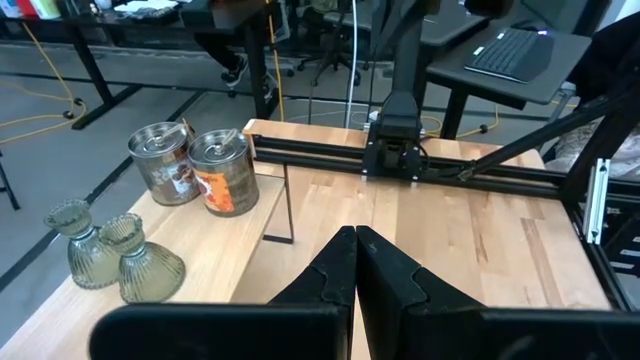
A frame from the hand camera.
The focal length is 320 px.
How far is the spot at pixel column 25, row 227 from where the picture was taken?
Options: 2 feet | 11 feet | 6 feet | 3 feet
6 feet
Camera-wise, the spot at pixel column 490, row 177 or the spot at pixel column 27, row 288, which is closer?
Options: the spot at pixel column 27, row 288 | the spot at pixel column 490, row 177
the spot at pixel column 490, row 177
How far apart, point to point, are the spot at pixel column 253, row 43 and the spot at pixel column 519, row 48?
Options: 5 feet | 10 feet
5 feet
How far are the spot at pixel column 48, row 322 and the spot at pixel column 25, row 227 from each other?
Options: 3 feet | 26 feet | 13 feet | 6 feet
6 feet
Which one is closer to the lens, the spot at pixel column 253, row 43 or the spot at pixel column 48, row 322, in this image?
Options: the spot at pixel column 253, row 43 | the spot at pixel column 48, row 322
the spot at pixel column 48, row 322
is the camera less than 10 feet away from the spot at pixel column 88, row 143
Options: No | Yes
Yes
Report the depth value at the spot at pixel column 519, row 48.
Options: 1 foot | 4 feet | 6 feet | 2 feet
4 feet
